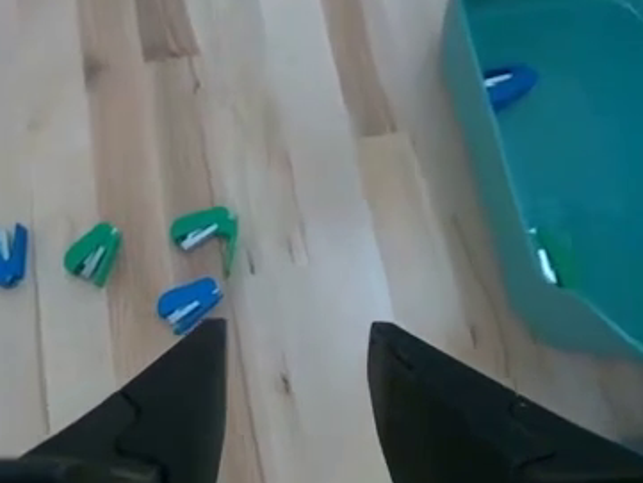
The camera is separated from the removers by 34.8 centimeters.
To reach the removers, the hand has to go left.
